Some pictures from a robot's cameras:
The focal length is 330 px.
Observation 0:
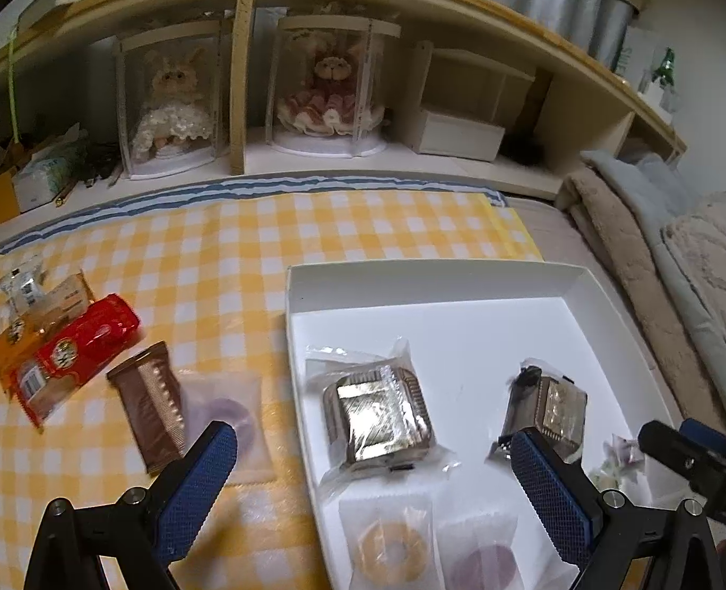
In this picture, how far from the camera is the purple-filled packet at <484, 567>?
143 millimetres
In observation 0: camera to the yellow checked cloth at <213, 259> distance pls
254 millimetres
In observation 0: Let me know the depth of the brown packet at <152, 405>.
177 millimetres
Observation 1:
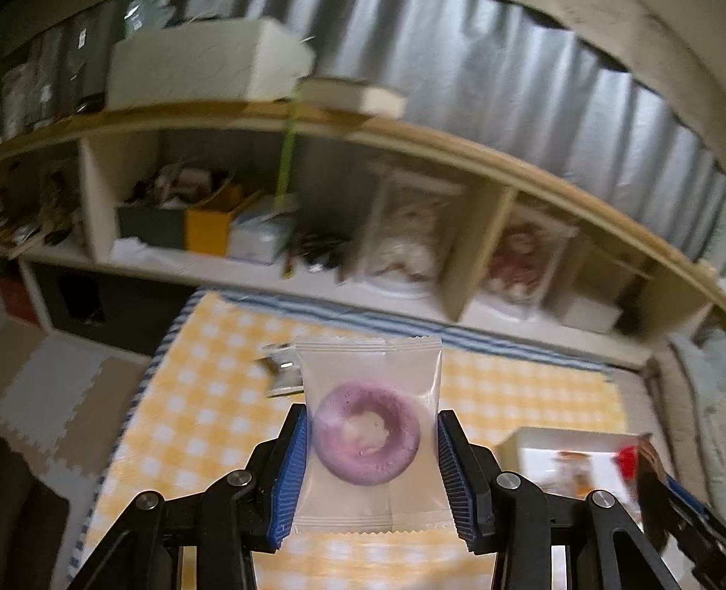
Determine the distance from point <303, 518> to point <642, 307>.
1028 millimetres
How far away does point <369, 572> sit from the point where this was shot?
246 millimetres
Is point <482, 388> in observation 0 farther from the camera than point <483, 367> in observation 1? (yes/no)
no
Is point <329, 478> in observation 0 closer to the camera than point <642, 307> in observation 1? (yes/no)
yes
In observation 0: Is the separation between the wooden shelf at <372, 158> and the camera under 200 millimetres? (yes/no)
no
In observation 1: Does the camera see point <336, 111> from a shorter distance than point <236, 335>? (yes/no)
yes
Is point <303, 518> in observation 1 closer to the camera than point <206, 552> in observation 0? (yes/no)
yes
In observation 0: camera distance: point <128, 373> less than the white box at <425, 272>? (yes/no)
yes
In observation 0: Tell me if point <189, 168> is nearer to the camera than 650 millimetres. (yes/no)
yes
